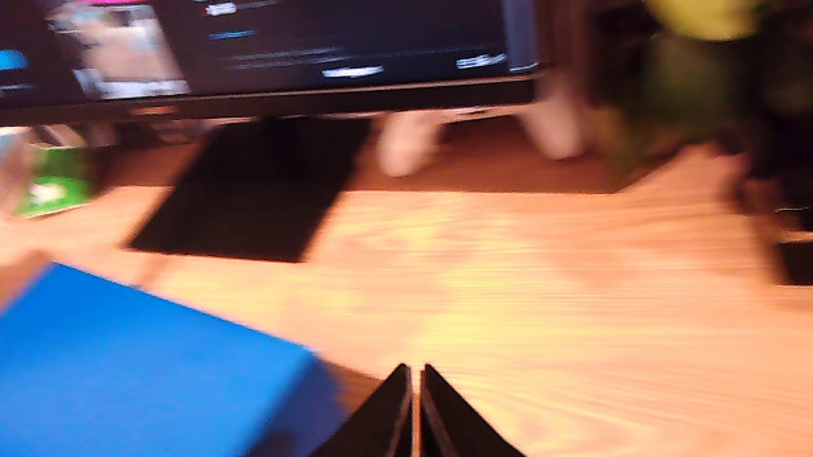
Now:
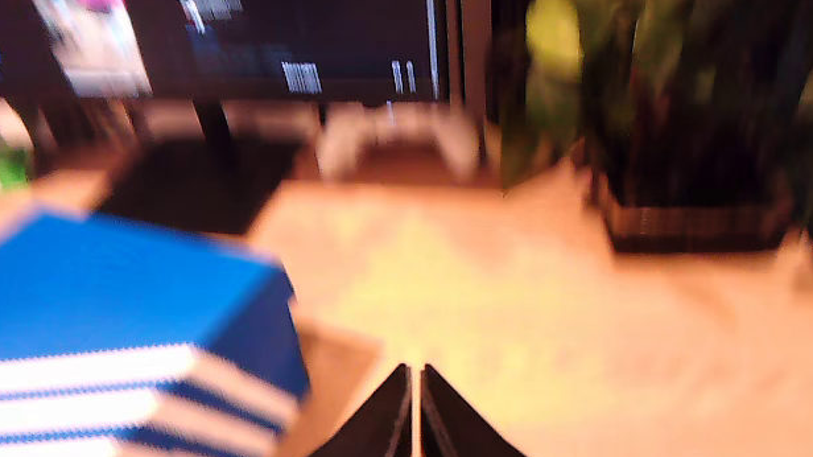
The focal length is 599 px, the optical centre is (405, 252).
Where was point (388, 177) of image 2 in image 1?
[467, 170]
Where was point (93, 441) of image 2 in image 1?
out of view
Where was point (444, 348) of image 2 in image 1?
[544, 415]
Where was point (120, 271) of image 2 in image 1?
[131, 366]
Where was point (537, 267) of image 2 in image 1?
[665, 294]
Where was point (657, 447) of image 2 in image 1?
out of view
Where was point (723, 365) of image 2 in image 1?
out of view
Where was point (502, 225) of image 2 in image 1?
[614, 232]
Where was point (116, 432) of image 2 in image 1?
out of view
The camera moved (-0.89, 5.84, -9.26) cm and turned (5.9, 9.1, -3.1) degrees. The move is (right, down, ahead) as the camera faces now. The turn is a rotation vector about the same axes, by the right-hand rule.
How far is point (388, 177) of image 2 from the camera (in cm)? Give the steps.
Same point in image 1: (467, 170)
Lens distortion: small
With the camera's turn undone = (467, 170) rotated by (-5.9, -9.1, 3.1) degrees = (374, 233)
Parallax in y = 233 - 177 = 56 px
Pixels from centre = 233 - 252 = -19 px
Depth = (focal length * move down - pixels from centre * move ahead) / parallax = (599 * 5.84 - (-19) * (-9.26)) / 56 = (3498.16 - 175.94) / 56 = 3322.22 / 56 = 59.3 cm
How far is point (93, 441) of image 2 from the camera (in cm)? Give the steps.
Same point in image 1: out of view, so can't triangulate
Depth: about 24.8 cm
